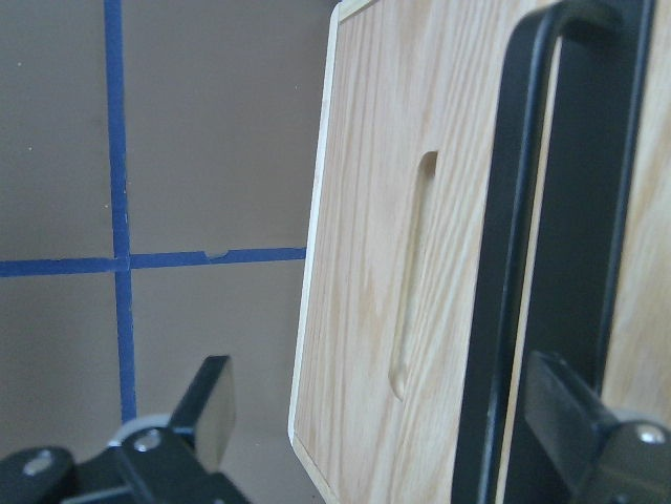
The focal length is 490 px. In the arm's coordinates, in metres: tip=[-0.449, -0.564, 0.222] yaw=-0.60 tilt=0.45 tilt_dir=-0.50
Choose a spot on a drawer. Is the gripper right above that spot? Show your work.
Drawer: at (363, 264)
Spot straight below the gripper: (235, 259)
Error right in the image: about 0.055 m
Error up in the image: about 0.008 m
Image right, in the arm's axes = (cos(yaw), sin(yaw)) = (cos(-0.60), sin(-0.60)) = (0.825, -0.565)
Image up, in the arm's axes = (-sin(yaw), cos(yaw)) = (0.565, 0.825)
Move = error right * image right + error up * image up = 0.055 * (0.825, -0.565) + 0.008 * (0.565, 0.825) = (0.050, -0.024) m
Goal = tip + move = (-0.449, -0.564) + (0.050, -0.024) = (-0.399, -0.588) m
Distance to move = sqrt(0.050^2 + (-0.024)^2) = 0.055 m
Lined up (within 0.02 m)? 0.055 >= 0.02, so no
